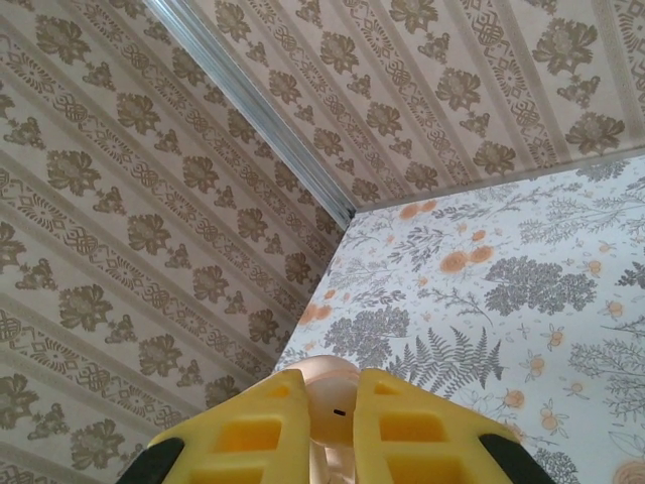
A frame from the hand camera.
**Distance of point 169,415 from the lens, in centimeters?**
62.2 cm

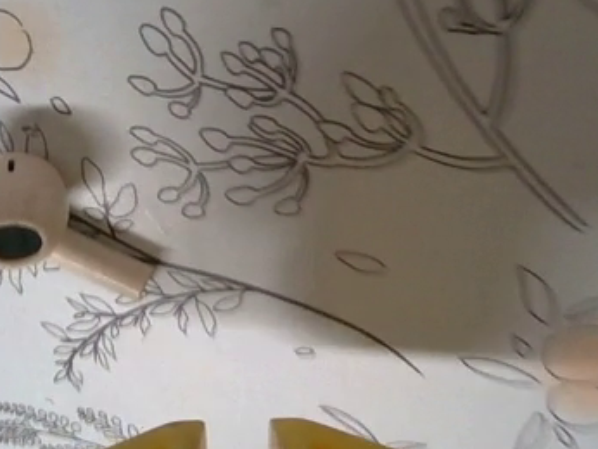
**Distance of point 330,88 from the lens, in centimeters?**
8.5 cm

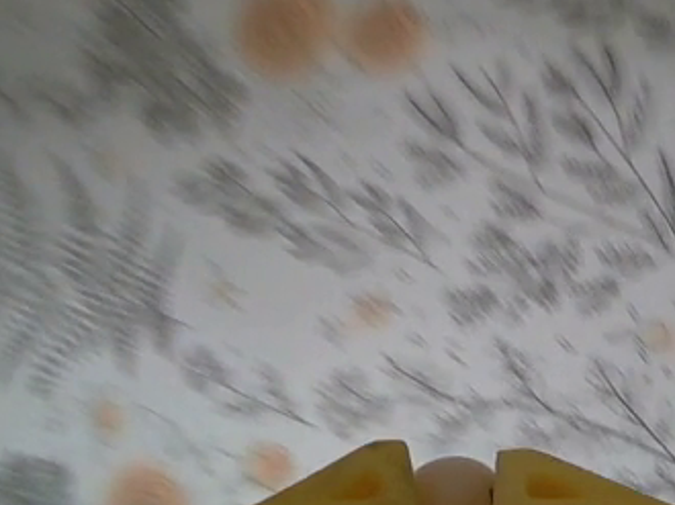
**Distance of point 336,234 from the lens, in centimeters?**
29.0 cm

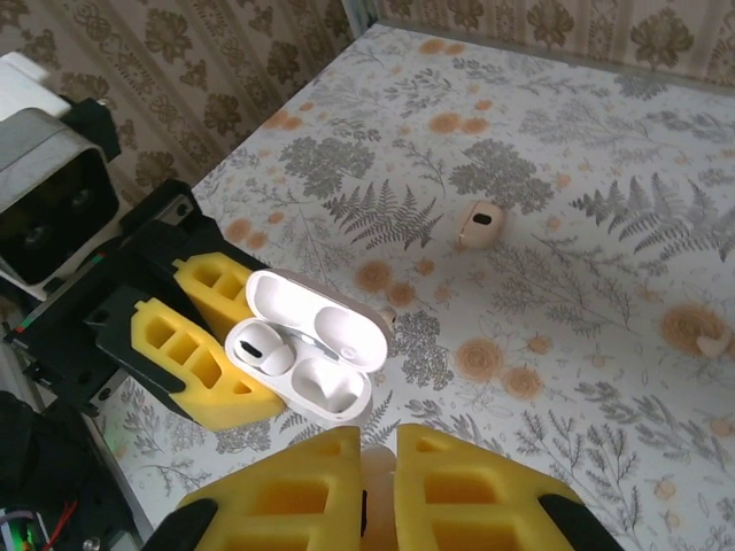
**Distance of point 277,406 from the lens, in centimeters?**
16.8 cm

